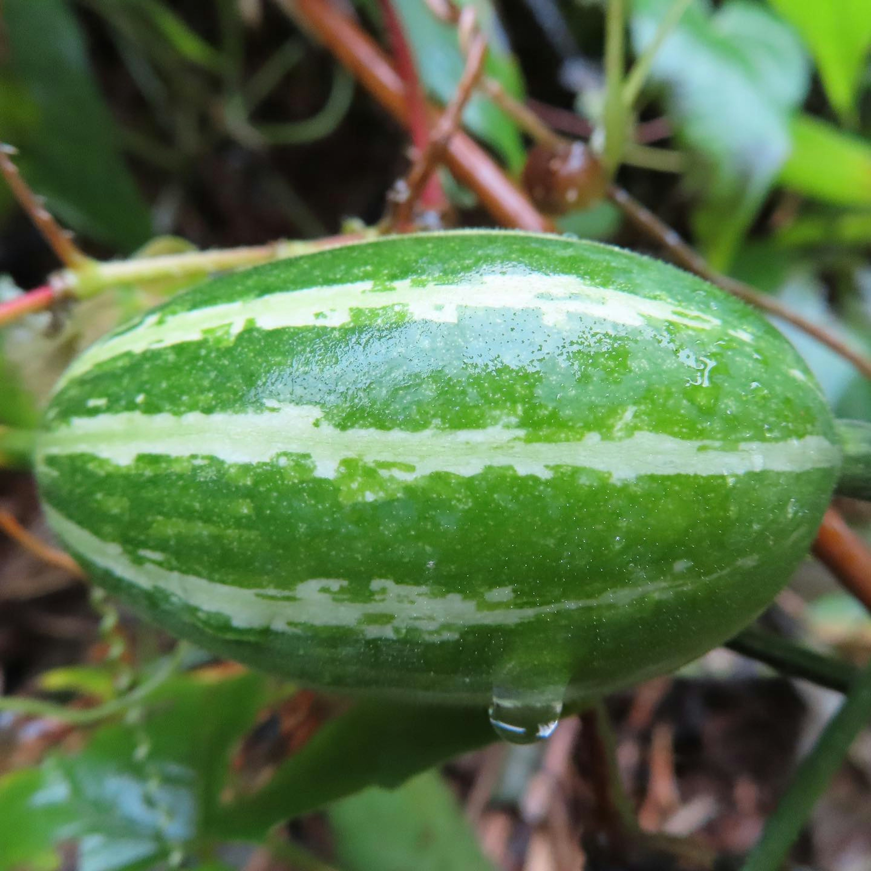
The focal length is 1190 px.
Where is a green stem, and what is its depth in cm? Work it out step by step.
Pixel: (177, 266)
Edges: (59, 281), (349, 239)
Span in pixels = sqrt((349 - 59)^2 + (281 - 239)^2) = 293 px
True span: about 2.7 cm
Distance = focal length * true span / span in pixels = 1190 * 2.7 / 293 = 11.0 cm
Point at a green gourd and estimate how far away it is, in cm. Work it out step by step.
Pixel: (445, 468)
Edges: (37, 462), (835, 474)
Span in pixels = sqrt((835 - 37)^2 + (474 - 462)^2) = 798 px
True span: about 5.4 cm
Distance = focal length * true span / span in pixels = 1190 * 5.4 / 798 = 8.1 cm
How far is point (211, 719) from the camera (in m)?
0.111
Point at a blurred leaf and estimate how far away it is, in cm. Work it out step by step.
Pixel: (358, 759)
Edges: (217, 820), (483, 710)
Span in pixels = sqrt((483 - 217)^2 + (820 - 710)^2) = 288 px
True span: about 2.4 cm
Distance = focal length * true span / span in pixels = 1190 * 2.4 / 288 = 9.9 cm
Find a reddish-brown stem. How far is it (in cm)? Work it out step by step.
Pixel: (441, 132)
Edges: (399, 226), (486, 40)
Span in pixels = sqrt((486 - 399)^2 + (226 - 40)^2) = 205 px
True span: about 1.8 cm
Distance = focal length * true span / span in pixels = 1190 * 1.8 / 205 = 10.4 cm
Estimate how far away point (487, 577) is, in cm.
7.7
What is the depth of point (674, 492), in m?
0.077
